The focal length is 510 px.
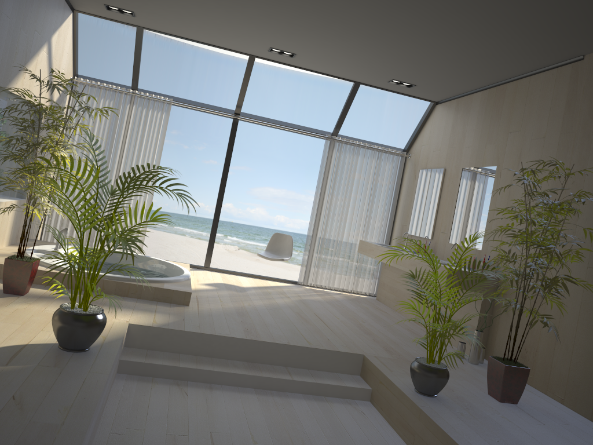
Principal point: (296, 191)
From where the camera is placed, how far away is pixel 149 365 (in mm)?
3483

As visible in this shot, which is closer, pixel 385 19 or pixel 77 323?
pixel 77 323

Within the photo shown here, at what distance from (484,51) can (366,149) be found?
2.71m

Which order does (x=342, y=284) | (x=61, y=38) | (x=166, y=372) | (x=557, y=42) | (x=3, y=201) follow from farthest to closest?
(x=342, y=284) > (x=61, y=38) > (x=3, y=201) > (x=557, y=42) > (x=166, y=372)

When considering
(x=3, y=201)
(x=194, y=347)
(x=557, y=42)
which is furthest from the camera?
(x=3, y=201)

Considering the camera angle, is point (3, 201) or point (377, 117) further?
point (377, 117)

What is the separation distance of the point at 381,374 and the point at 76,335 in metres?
2.11

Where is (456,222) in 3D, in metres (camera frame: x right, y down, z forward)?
(1.78, 0.34, 5.74)

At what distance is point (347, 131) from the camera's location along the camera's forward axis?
17.3 meters

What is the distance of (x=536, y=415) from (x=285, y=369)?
175 cm

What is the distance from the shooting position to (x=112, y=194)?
3308 millimetres

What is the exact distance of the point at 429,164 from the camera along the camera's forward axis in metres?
6.63

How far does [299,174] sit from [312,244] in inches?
408

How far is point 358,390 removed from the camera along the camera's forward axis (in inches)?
150

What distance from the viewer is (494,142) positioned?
5.31 metres

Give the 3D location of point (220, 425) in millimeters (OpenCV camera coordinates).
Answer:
(-442, 1354, 2978)

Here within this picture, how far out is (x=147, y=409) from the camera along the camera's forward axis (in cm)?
299

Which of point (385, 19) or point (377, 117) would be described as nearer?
point (385, 19)

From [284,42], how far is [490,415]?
3986 millimetres

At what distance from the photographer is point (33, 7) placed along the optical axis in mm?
4504

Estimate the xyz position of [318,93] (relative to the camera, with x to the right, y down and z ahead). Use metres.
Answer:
(0.74, -3.32, 17.37)

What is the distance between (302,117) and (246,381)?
1425 centimetres

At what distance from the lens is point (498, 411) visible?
335 centimetres
